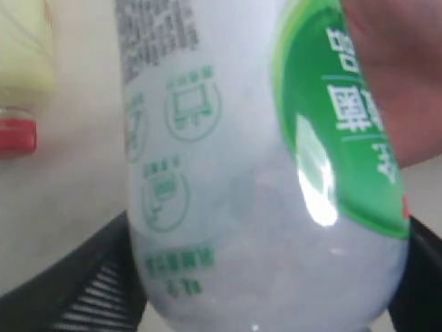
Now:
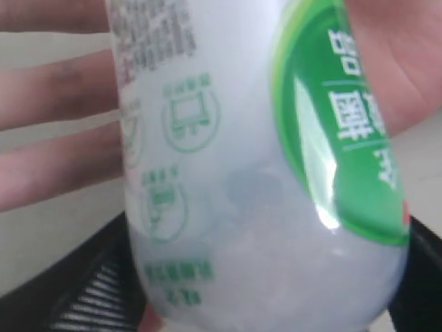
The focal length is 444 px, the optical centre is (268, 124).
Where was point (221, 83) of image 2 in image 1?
moved
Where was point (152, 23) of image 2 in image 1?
moved
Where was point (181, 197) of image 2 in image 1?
moved
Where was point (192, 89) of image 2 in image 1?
moved
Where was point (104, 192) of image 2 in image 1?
hidden
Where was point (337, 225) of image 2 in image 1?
moved
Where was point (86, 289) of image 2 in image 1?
on the gripper
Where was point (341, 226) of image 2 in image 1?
moved
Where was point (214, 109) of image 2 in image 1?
moved
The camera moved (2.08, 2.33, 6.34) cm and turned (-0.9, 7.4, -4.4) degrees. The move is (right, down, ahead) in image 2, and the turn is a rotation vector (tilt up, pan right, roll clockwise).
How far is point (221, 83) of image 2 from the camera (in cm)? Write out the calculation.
In image 1: it moved, so can't triangulate
Depth by eye ~ 8.6 cm
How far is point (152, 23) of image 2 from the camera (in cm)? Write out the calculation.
In image 1: it moved, so can't triangulate
Depth by eye ~ 9.1 cm
